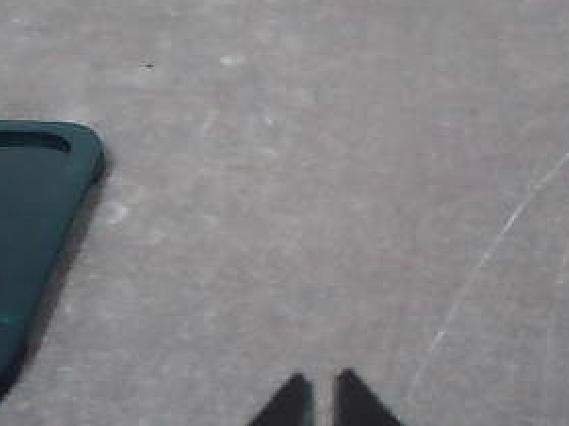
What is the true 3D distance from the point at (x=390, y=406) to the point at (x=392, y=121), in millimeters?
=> approximately 171 millimeters
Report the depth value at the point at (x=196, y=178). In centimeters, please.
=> approximately 37.5 centimeters
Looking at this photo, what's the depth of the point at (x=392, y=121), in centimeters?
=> approximately 41.4 centimeters
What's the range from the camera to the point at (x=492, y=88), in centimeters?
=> approximately 44.1 centimeters
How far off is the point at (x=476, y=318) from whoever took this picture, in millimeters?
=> approximately 308 millimeters
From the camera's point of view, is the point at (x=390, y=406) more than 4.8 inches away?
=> yes
